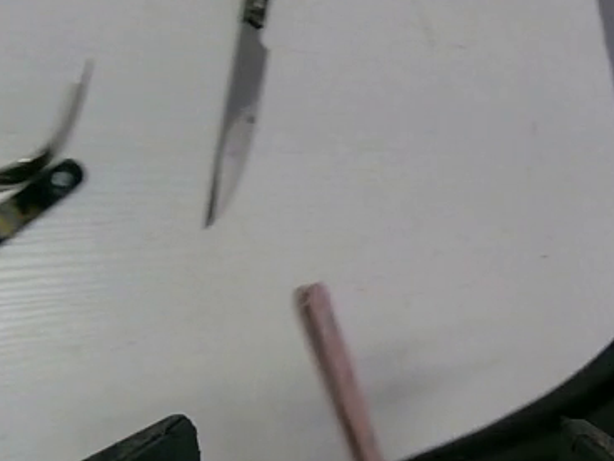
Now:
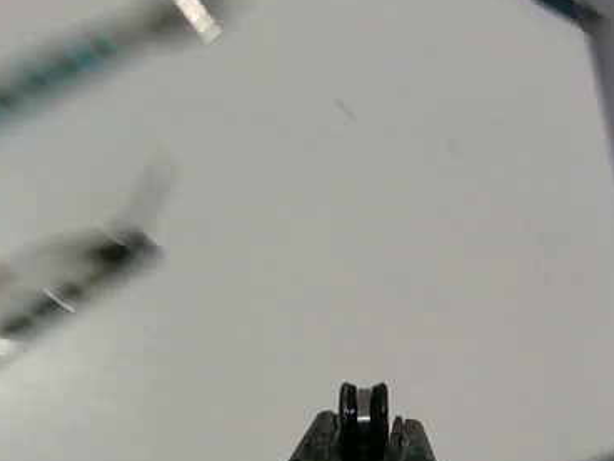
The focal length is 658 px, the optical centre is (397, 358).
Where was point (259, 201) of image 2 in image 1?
[173, 95]
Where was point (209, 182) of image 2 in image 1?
[108, 73]
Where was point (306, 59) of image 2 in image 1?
out of view
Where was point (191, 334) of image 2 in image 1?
[103, 263]
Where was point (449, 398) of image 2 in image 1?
[410, 314]
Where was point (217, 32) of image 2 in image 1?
out of view
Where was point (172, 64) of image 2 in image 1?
out of view
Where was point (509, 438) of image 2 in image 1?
[476, 353]
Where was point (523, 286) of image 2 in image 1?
[485, 184]
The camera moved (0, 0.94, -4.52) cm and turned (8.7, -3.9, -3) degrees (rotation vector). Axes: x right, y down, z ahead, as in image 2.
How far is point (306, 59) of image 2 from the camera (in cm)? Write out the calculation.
In image 1: out of view, so can't triangulate
Depth ~ 43.6 cm
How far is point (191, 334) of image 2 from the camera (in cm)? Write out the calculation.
In image 1: (103, 263)
Lens distortion: small
With the camera's turn undone = (103, 263) rotated by (-8.7, 3.9, 3) degrees = (161, 351)
Shift in x = 161 - 191 = -30 px
Pixels from centre = 161 - 397 = -236 px
Depth = (focal length * move right - pixels from centre * move ahead) / shift = (658 * 0 - (-236) * (-4.52)) / (-30) = (0 - 1066.72) / (-30) = -1066.72 / (-30) = 35.6 cm
